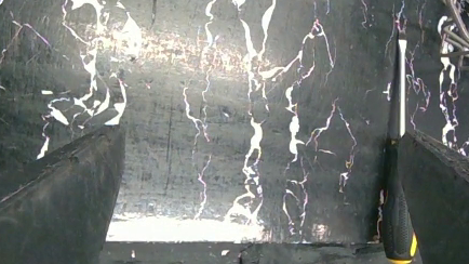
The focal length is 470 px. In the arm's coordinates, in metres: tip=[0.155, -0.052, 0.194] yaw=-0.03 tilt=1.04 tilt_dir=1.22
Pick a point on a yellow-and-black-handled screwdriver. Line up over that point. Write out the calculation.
Yellow-and-black-handled screwdriver: at (398, 237)
Going straight down, the gripper lands at: (132, 129)
Offset right in the picture ≈ 0.210 m
Offset up in the picture ≈ -0.089 m
Picture right, in the arm's axes = (cos(yaw), sin(yaw)) = (cos(-0.03), sin(-0.03)) = (1.000, -0.030)
Picture up, in the arm's axes = (-sin(yaw), cos(yaw)) = (0.030, 1.000)
Move = offset right × picture right + offset up × picture up = 0.210 × (1.000, -0.030) + (-0.089) × (0.030, 1.000) = (0.207, -0.095) m
Target = tip + move = (0.155, -0.052) + (0.207, -0.095) = (0.362, -0.147) m
Length of the move = √(0.207² + (-0.095)²) = 0.228 m
Lined up to begin with (within 0.02 m)? 0.228 ≥ 0.02, so no
